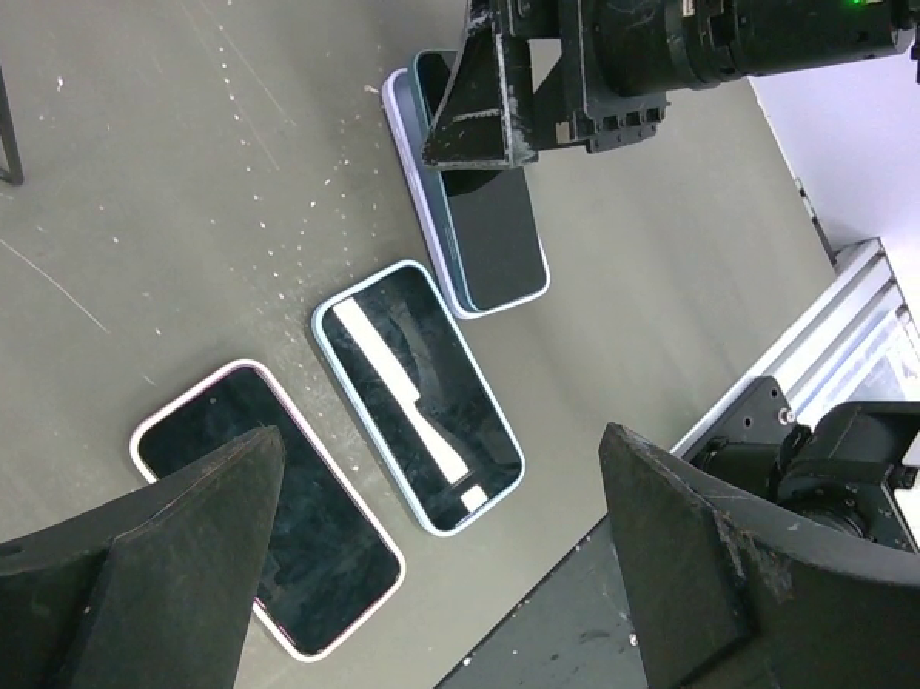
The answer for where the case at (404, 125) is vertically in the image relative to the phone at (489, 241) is up.
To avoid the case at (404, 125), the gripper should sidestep right.
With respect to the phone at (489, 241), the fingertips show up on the left side of the frame.
